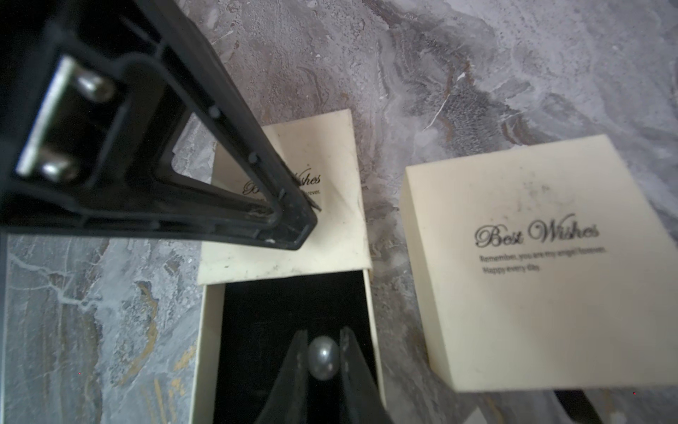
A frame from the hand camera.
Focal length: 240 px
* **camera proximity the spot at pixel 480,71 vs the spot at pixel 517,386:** The spot at pixel 517,386
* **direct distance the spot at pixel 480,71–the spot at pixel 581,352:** 6.2 in
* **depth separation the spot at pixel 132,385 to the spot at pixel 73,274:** 1.4 in
